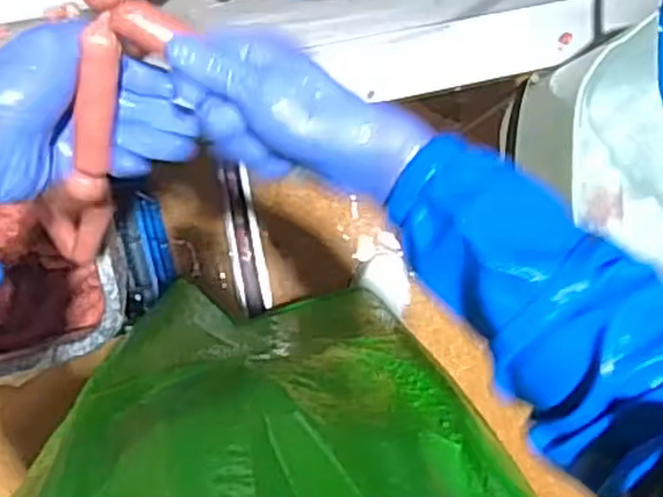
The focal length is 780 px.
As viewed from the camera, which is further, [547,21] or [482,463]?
[547,21]

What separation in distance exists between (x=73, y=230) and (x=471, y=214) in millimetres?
471

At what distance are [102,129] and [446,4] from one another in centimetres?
51.9

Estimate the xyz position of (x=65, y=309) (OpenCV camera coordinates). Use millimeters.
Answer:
(-328, 72, 1015)

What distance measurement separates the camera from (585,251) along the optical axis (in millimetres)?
381

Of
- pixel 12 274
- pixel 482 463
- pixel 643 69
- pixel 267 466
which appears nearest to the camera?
pixel 267 466

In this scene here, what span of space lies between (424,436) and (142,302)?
731 millimetres

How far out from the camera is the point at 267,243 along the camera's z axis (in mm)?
1460

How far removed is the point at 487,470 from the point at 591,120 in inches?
21.49

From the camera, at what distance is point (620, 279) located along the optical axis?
37.1 centimetres

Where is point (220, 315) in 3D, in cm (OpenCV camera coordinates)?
(-15.8, 9.3, 117.2)

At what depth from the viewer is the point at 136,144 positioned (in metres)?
0.485

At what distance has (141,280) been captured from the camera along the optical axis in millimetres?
1151

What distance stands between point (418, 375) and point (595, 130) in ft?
1.330

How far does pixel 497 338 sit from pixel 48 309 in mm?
757

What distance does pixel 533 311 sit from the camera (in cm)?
38.0

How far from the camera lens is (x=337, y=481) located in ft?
1.204

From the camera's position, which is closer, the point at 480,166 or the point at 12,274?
the point at 480,166

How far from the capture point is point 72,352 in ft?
3.077

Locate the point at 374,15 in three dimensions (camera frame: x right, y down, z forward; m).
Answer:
(0.052, -0.268, 0.867)

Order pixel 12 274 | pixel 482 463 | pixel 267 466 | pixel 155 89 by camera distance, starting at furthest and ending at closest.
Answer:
pixel 12 274, pixel 155 89, pixel 482 463, pixel 267 466

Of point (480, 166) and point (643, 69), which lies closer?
point (480, 166)

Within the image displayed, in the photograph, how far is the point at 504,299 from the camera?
38.3 centimetres
